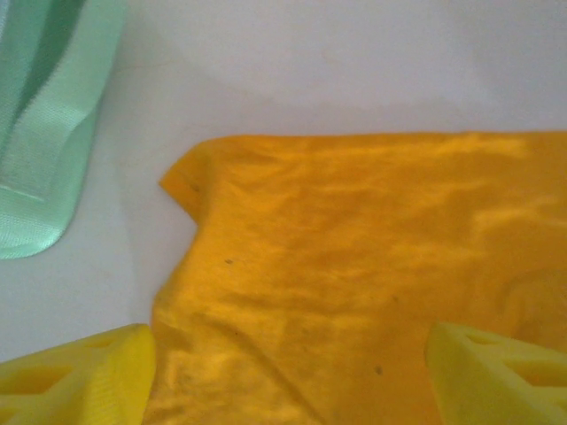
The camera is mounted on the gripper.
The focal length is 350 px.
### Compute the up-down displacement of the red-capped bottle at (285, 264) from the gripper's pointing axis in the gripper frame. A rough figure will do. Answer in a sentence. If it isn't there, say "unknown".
unknown

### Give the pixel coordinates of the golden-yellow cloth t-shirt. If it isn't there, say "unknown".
(354, 266)

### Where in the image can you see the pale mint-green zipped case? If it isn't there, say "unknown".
(44, 134)

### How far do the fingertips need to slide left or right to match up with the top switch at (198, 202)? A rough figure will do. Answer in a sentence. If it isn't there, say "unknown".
unknown

